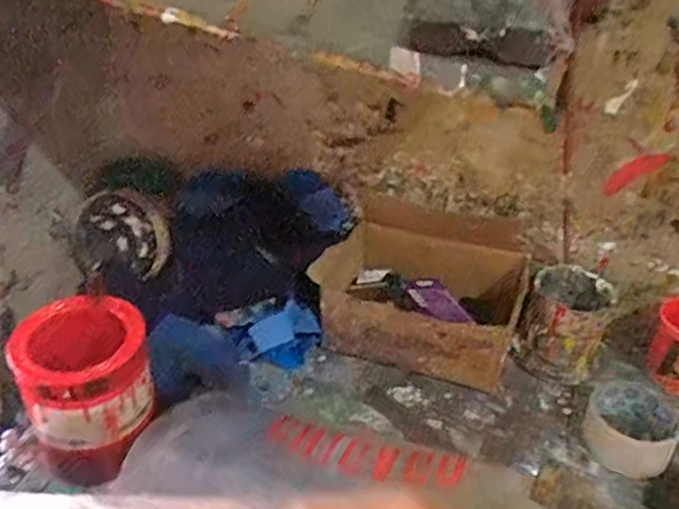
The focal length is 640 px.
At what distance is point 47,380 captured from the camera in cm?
51.7

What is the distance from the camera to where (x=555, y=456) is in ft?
2.02

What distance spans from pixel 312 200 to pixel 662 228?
0.40 metres

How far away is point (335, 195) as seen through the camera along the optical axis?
80.2 centimetres

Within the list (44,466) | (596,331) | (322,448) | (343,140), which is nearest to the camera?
(322,448)

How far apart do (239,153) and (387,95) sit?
22.7 cm

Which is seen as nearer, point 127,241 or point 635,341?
point 635,341

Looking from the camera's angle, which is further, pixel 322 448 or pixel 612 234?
pixel 612 234

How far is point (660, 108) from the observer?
0.65m

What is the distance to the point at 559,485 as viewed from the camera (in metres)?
0.59

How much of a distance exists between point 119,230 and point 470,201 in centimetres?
42.4

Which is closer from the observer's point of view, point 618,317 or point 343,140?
point 618,317

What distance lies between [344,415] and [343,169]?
303 mm

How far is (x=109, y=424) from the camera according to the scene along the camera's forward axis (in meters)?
0.55

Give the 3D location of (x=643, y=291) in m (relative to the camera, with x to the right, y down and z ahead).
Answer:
(0.334, 0.040, 0.698)

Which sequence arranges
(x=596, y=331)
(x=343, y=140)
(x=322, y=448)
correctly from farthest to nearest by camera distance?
(x=343, y=140) → (x=596, y=331) → (x=322, y=448)

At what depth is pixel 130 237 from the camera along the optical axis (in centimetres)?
78.0

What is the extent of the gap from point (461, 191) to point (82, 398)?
17.59 inches

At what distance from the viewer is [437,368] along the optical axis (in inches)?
26.76

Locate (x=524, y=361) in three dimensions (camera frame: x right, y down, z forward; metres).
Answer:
(0.207, 0.120, 0.712)

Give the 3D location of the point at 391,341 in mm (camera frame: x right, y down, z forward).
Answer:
(56, 93, 683)

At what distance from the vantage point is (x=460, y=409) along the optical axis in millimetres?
663

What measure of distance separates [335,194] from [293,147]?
83 mm
